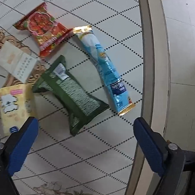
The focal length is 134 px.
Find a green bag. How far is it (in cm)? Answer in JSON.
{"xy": [71, 92], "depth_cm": 22.7}
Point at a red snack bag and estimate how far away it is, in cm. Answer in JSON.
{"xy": [46, 31], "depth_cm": 23.8}
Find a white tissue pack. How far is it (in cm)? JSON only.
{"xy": [16, 62], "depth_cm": 24.7}
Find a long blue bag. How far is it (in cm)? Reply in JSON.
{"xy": [106, 69], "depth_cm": 22.3}
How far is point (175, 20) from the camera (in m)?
0.902
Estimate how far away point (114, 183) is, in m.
0.212
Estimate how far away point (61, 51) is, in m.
0.240
